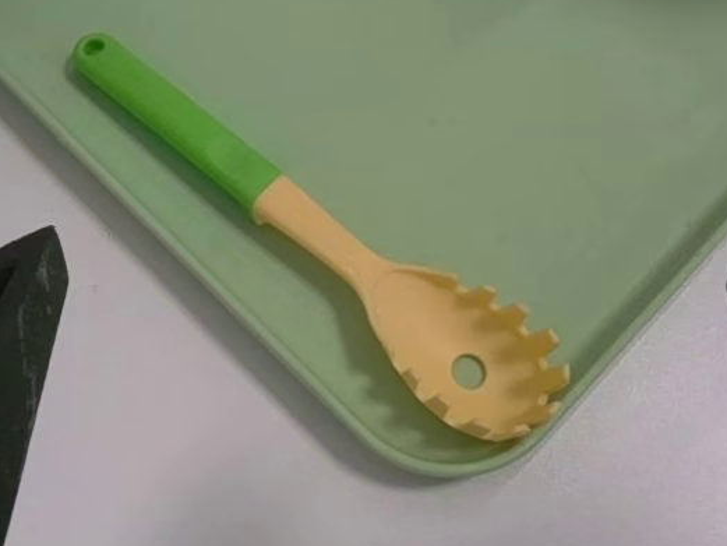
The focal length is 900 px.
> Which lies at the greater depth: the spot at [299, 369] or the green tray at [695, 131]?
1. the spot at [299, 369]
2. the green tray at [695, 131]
2. the green tray at [695, 131]
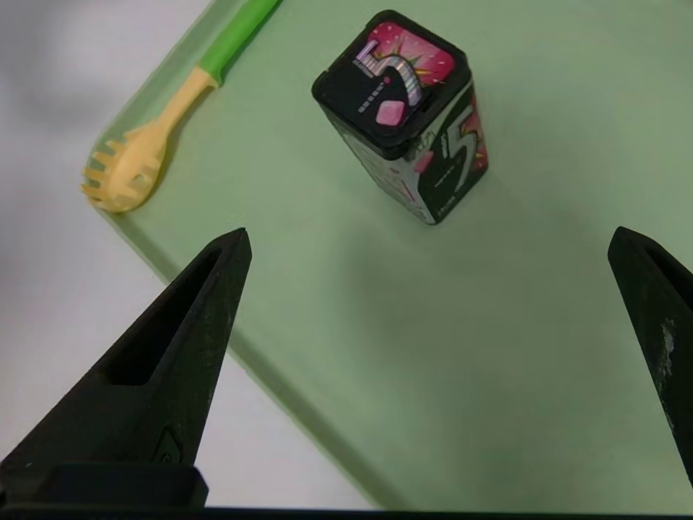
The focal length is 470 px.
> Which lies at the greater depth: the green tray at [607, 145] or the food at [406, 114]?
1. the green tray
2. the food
1. the green tray
